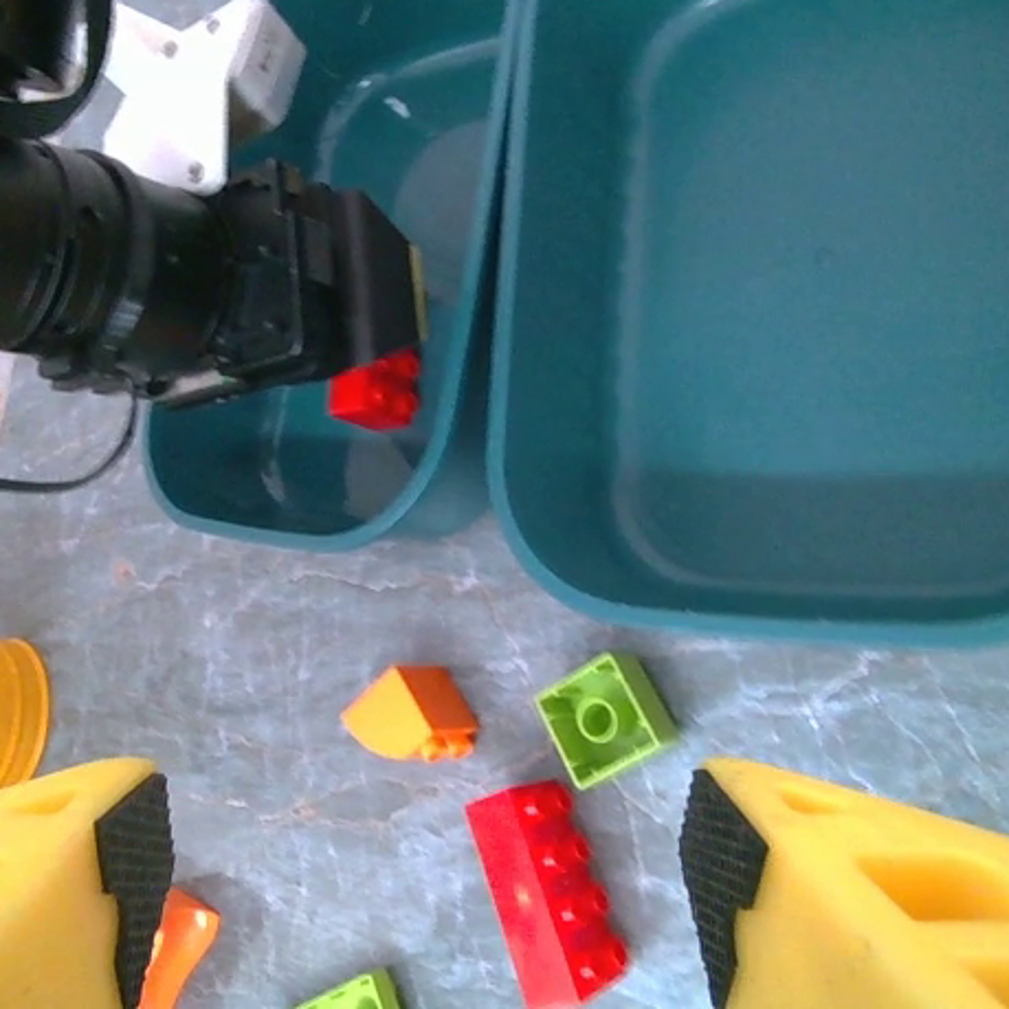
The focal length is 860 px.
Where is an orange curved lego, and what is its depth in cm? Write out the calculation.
Pixel: (409, 717)
Edge pixels: (344, 714), (473, 714)
Apparent size = 473 - 344 = 129 px
Actual size ≈ 4.8 cm
Depth = focal length × actual size / apparent size = 860 × 4.8 / 129 = 32.0 cm
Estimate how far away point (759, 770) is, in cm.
8.5
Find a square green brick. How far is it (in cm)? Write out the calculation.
Pixel: (605, 717)
Edge pixels: (556, 744), (656, 690)
Apparent size = √((656 - 556)² + (744 - 690)²) = 114 px
Actual size ≈ 3.7 cm
Depth = focal length × actual size / apparent size = 860 × 3.7 / 114 = 27.9 cm
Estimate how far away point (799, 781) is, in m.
0.083
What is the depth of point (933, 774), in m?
0.233
